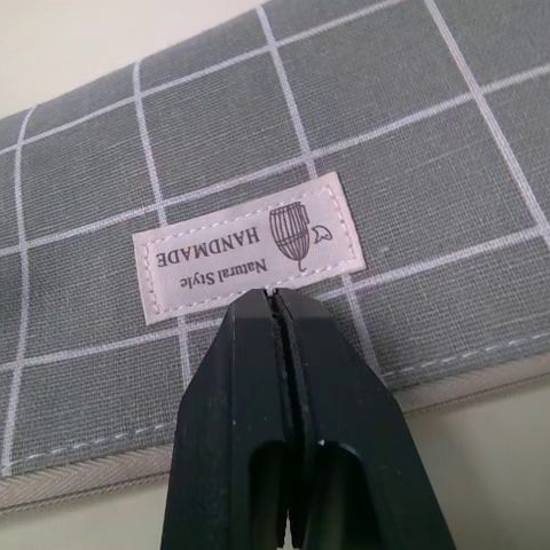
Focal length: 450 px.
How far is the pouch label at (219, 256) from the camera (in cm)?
10.7
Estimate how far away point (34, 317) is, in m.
0.117
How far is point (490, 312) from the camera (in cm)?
8.5
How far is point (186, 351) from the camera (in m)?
0.102
